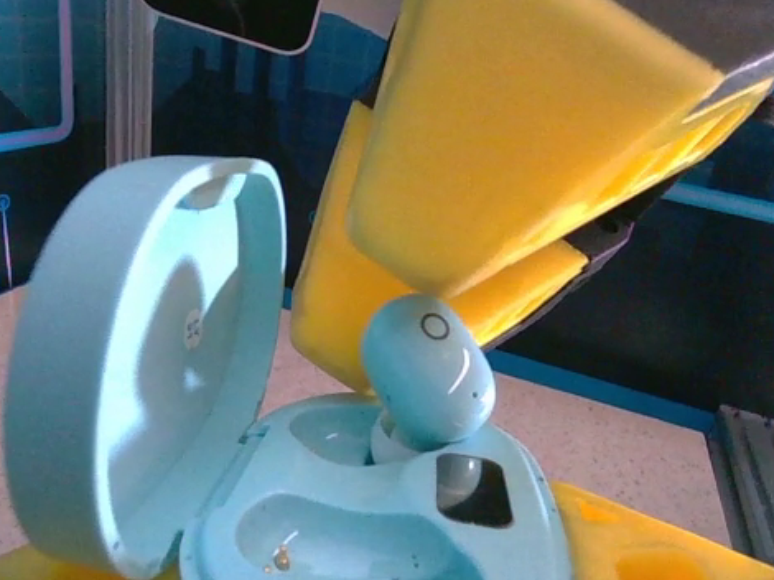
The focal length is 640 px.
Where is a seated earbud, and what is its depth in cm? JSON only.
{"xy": [427, 368], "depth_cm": 7.7}
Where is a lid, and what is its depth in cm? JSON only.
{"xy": [149, 327], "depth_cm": 6.9}
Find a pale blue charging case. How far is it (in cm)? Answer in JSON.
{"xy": [325, 562], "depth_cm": 6.7}
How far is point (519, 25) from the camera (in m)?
0.067
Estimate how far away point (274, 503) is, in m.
0.070
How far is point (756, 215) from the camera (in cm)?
59.6
